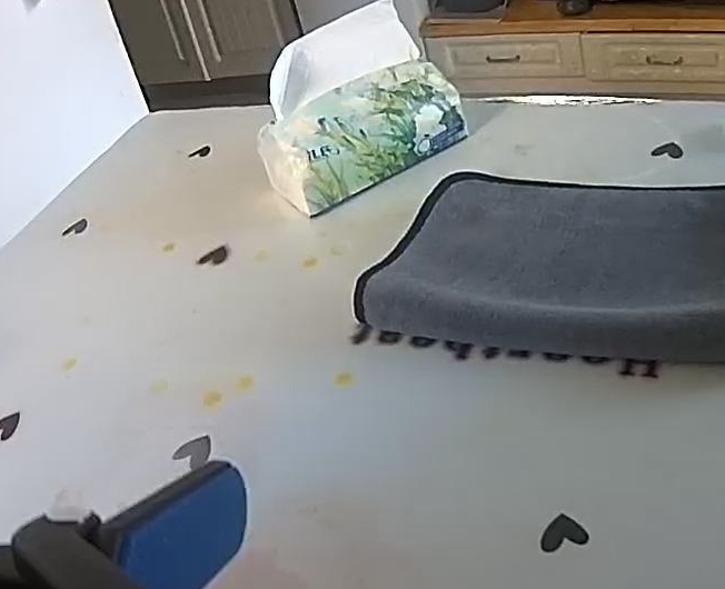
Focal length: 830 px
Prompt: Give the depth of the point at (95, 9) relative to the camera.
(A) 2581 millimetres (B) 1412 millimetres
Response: B

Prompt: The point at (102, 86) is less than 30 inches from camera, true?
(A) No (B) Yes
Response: A

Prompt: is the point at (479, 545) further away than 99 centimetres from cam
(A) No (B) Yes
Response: A

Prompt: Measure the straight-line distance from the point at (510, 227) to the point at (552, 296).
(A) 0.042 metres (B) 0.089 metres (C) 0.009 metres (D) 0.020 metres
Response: B

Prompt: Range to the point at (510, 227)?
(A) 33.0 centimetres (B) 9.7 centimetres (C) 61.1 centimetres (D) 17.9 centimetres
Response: C

